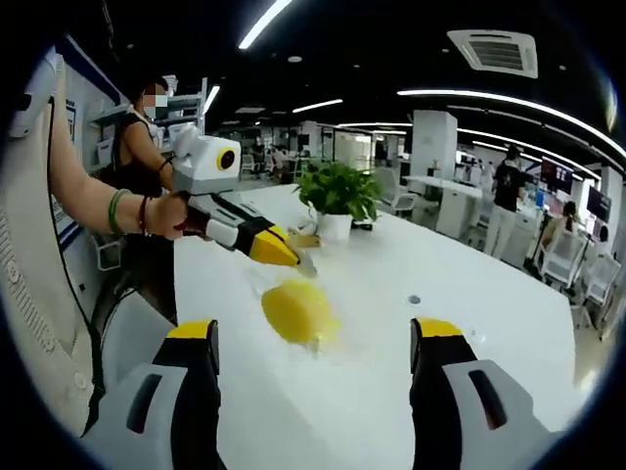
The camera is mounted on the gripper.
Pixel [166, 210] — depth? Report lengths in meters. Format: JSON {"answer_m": 0.21}
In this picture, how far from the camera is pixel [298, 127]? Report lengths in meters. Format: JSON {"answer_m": 5.72}
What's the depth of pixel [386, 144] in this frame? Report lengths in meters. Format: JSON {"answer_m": 5.30}
